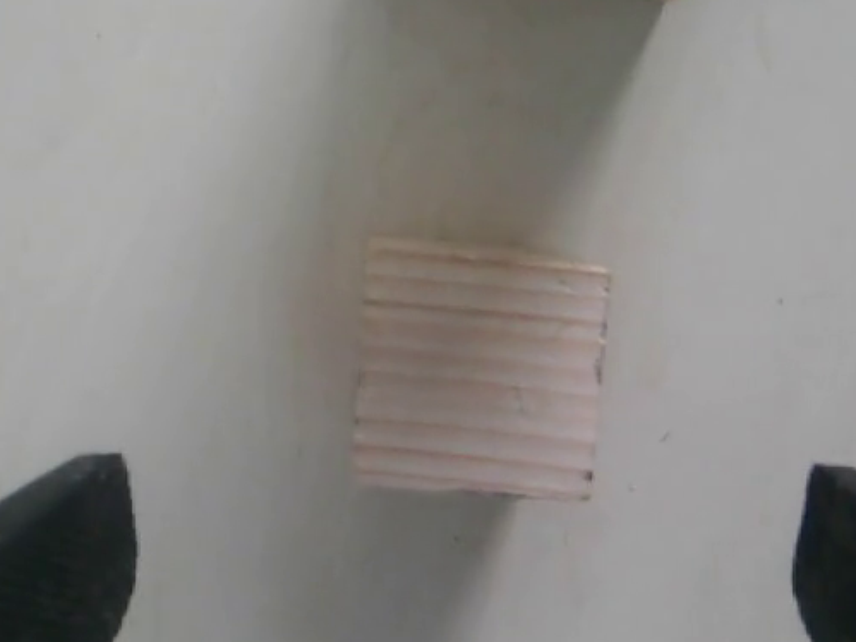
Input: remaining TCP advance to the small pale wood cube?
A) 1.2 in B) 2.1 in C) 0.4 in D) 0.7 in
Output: B) 2.1 in
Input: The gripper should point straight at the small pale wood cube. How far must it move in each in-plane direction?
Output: right by 0.0 in, up by 0.2 in
